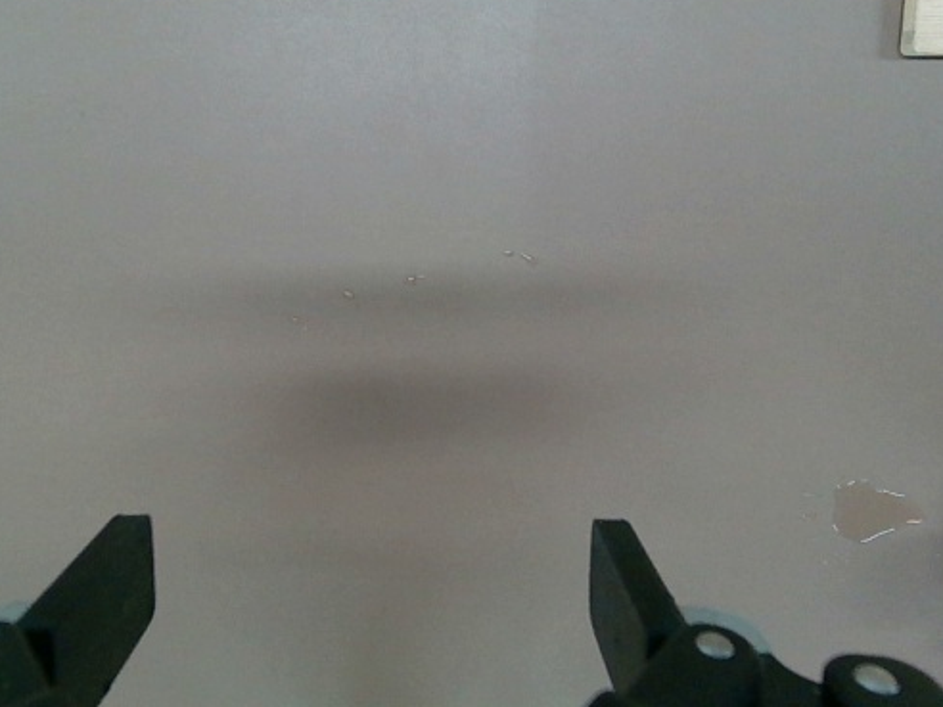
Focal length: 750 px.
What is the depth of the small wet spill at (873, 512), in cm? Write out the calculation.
Real span ≈ 6.7 cm
Edges: (834, 512), (922, 512)
Span in pixels = 922 - 834 = 88 px
Depth = focal length * real span / span in pixels = 750 * 6.7 / 88 = 57.1 cm
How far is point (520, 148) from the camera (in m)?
0.522
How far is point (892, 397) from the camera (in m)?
0.548
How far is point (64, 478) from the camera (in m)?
0.569
